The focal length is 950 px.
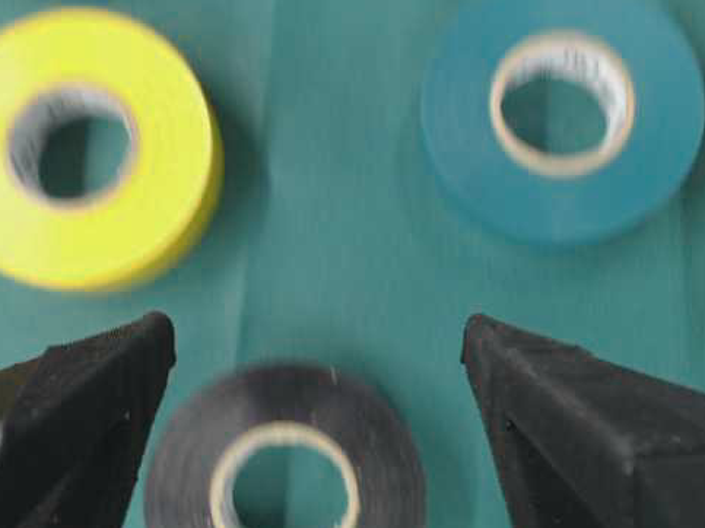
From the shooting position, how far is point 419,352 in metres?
0.253

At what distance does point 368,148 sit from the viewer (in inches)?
10.40

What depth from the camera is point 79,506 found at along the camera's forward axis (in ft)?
0.404

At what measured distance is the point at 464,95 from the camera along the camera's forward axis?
24.7 cm

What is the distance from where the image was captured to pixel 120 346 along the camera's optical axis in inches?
5.16

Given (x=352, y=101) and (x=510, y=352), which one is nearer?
(x=510, y=352)

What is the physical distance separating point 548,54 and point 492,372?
13.7cm

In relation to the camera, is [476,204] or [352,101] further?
[352,101]

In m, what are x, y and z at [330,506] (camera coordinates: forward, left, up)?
(0.244, 0.006, -0.063)

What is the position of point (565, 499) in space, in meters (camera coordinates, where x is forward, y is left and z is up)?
(0.125, -0.028, -0.031)

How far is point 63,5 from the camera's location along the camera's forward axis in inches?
10.80

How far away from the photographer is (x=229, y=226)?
261mm

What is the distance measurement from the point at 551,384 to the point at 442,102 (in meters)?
0.144

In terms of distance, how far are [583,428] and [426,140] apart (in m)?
0.150

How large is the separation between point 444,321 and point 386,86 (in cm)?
6.8

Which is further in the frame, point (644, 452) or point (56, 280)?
point (56, 280)

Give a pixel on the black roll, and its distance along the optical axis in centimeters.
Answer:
[283,484], 24.6 centimeters

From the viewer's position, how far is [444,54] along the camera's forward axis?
25.0cm
